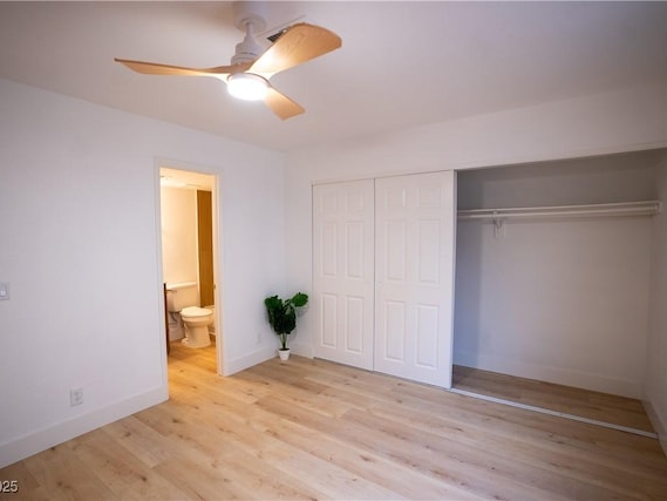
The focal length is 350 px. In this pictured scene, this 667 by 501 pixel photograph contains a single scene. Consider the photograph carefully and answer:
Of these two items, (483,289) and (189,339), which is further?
(189,339)

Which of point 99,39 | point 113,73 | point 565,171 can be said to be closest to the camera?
point 99,39

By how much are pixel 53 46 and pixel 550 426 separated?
4.10 metres

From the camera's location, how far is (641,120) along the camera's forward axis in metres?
2.50

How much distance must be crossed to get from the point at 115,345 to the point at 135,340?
0.51 ft

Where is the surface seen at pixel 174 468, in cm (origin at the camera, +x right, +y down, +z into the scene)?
(-103, 140, 224)

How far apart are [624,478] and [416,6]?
9.54ft

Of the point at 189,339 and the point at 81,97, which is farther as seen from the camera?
the point at 189,339

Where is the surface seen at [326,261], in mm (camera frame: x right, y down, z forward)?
(-85, 121, 4077)

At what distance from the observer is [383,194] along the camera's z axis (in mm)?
3631

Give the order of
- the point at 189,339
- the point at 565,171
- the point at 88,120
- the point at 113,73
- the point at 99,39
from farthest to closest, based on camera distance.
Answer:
the point at 189,339 → the point at 565,171 → the point at 88,120 → the point at 113,73 → the point at 99,39

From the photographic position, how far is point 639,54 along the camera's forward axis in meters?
2.04

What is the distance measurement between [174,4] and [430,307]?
3.00 metres

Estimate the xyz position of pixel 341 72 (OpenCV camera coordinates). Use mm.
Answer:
(49, -1111, 2196)

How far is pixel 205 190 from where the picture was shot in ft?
17.2

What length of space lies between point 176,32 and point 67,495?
2.63 meters

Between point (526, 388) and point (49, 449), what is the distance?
395 cm

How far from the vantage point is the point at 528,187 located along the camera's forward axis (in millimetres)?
3612

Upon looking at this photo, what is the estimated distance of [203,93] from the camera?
2488 mm

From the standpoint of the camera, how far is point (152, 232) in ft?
9.91

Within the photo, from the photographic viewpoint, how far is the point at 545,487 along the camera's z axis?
2109mm

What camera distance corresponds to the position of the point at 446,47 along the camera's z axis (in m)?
1.92

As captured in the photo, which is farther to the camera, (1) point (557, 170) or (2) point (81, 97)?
(1) point (557, 170)
